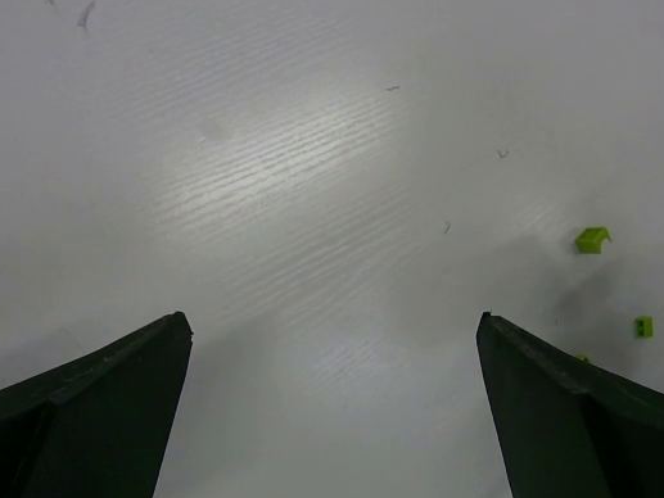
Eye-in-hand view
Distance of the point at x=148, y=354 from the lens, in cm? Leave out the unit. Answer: 12.1
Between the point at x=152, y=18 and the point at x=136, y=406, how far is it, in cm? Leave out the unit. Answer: 19.0
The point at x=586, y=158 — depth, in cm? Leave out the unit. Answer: 35.8
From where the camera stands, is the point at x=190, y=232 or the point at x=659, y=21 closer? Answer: point at x=190, y=232
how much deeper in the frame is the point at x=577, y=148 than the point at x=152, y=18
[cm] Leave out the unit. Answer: 11.8
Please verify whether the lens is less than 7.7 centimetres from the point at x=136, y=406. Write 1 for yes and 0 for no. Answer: 0
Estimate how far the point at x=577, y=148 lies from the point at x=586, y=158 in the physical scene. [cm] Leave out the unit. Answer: 1.2
